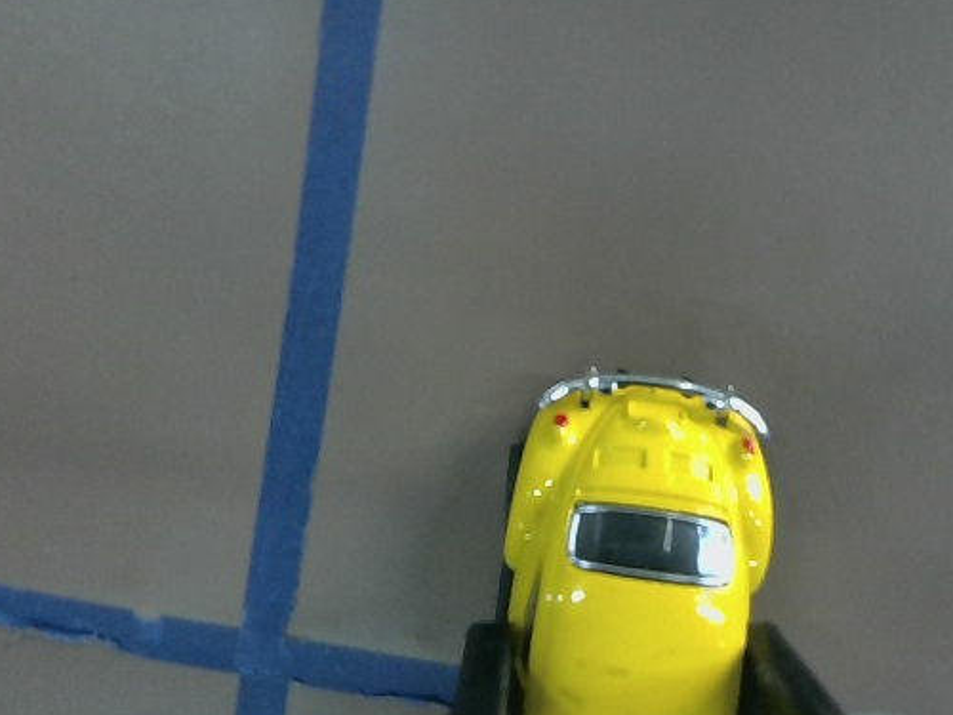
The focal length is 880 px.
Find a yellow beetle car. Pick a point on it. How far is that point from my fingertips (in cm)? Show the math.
Where the fingertips would meet: at (627, 680), depth ≈ 16.0 cm
Yellow beetle car: at (639, 534), depth ≈ 14.2 cm
Ahead = object depth − fingertip depth = 14.2 − 16.0 = -1.8 cm
Right of the fingertips ≈ 0.1 cm
Down from the fingertips ≈ -3.0 cm
Straight-line distance = √(ahead² + right² + down²) = √((-1.8)² + 0.1² + (-3.0)²) = 3.5 cm
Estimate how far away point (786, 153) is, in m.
0.16
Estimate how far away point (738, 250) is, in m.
0.17
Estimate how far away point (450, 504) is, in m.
0.17
